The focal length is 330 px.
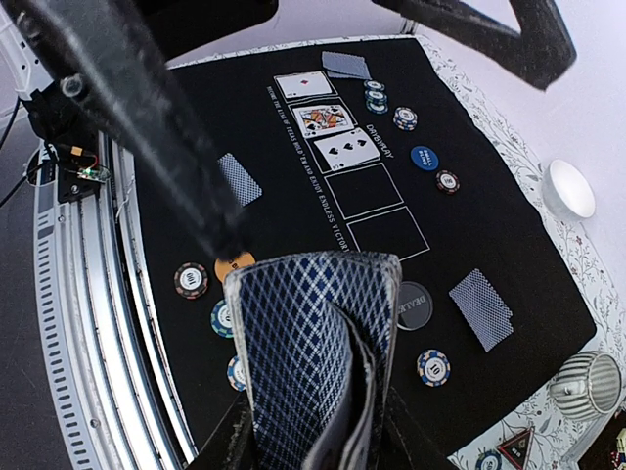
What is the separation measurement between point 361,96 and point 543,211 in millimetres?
386

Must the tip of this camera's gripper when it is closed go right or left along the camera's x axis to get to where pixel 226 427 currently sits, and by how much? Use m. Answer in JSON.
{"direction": "left", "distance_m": 0.022}

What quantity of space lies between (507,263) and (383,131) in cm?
28.3

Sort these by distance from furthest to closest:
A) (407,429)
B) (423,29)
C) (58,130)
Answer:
(423,29) → (58,130) → (407,429)

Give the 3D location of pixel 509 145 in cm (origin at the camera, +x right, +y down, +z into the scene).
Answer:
(37.9, -17.1, 56.0)

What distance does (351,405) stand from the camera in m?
0.064

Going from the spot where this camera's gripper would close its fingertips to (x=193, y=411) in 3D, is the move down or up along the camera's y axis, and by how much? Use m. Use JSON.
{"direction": "down", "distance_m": 0.136}

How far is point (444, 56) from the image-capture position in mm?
675

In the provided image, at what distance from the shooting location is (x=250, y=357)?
0.210 ft

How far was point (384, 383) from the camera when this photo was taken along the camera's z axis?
0.216 ft

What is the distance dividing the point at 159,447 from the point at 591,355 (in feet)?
1.767

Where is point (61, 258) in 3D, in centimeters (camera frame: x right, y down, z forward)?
(-33.3, 3.4, 34.8)

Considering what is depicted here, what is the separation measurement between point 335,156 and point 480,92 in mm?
419

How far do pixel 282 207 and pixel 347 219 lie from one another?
0.283ft

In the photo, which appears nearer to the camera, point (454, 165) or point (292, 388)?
point (292, 388)

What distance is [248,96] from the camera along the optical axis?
51.3 cm

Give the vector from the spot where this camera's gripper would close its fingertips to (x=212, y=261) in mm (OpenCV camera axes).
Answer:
(-122, -18, 286)

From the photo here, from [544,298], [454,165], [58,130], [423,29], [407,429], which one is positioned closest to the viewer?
[407,429]

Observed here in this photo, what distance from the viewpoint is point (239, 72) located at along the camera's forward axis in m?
0.537

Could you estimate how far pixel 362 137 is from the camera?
1.636 feet

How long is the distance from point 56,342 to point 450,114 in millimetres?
717

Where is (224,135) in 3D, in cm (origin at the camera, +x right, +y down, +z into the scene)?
(-13.4, -14.4, 46.7)

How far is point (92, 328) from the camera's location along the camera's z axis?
320 mm

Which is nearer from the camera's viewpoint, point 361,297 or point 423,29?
point 361,297

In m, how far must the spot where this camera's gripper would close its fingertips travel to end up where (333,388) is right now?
0.031

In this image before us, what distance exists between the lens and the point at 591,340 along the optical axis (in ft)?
1.295

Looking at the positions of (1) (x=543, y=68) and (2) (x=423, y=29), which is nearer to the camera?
(1) (x=543, y=68)
